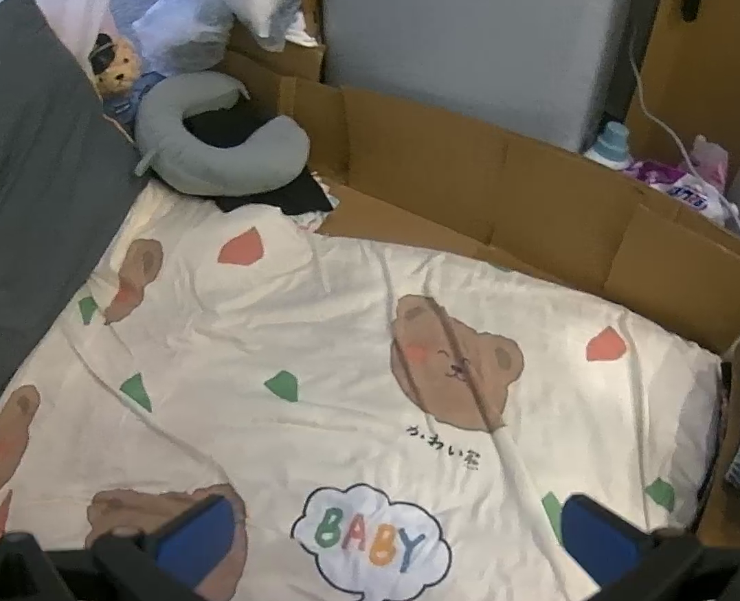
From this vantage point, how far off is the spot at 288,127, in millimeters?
about 852 millimeters
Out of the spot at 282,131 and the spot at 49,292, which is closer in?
the spot at 49,292
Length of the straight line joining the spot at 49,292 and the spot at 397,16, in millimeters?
about 681 millimeters
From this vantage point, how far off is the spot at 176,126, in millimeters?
about 768 millimeters
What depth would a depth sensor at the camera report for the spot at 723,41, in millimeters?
about 640 millimeters
